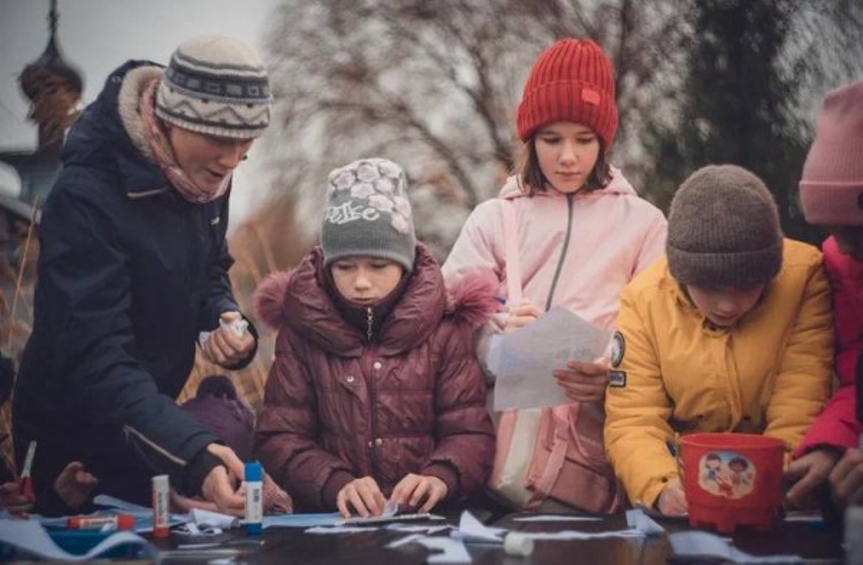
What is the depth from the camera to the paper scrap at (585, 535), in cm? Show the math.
Edges: (529, 536), (644, 533)
Physical span parallel to the image plane: about 24.2 cm
Apparent span = sqrt((644 - 529)^2 + (536 - 533)^2) = 115 px
Focal length: about 1180 px
Depth = focal length * physical span / apparent span = 1180 * 24.2 / 115 = 248.3 cm
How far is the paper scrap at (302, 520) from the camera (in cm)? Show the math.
Edges: (263, 521), (342, 519)
Physical span parallel to the image plane: about 19.0 cm
Apparent span = sqrt((342 - 263)^2 + (521 - 519)^2) = 79 px
Depth = focal length * physical span / apparent span = 1180 * 19.0 / 79 = 283.8 cm
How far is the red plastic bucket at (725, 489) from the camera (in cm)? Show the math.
Edges: (681, 482), (783, 482)
Physical span parallel to the image plane: about 20.9 cm
Apparent span = 783 - 681 = 102 px
Depth = focal length * physical span / apparent span = 1180 * 20.9 / 102 = 241.8 cm
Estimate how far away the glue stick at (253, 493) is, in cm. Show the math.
Edges: (253, 460), (253, 535)
Physical span parallel to the image plane: about 16.5 cm
Apparent span = 535 - 460 = 75 px
Depth = focal length * physical span / apparent span = 1180 * 16.5 / 75 = 259.6 cm
